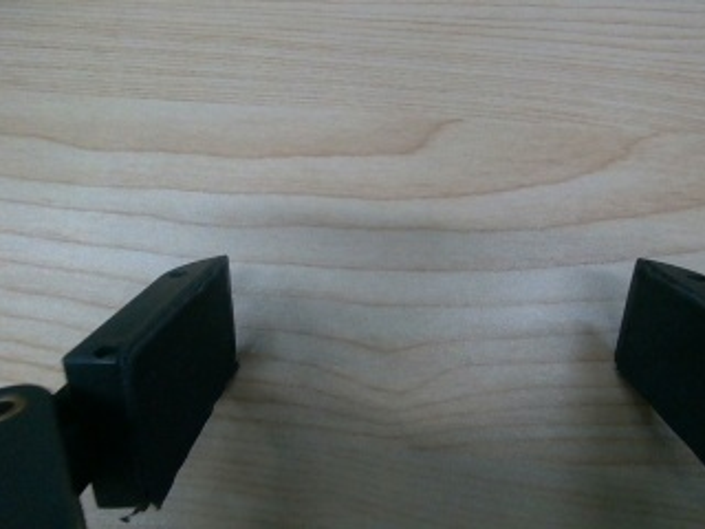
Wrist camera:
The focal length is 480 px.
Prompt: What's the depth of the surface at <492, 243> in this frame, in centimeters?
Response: 11.4

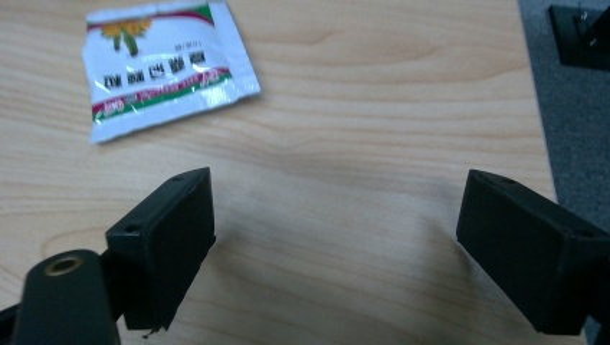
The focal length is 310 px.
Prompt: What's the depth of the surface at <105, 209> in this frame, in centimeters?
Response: 11.2

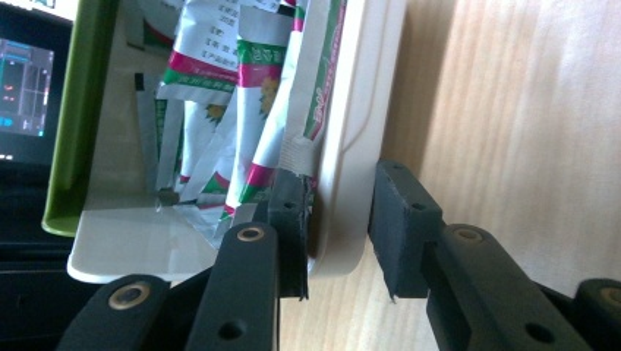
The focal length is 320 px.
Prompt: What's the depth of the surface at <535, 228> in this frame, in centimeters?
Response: 9.9

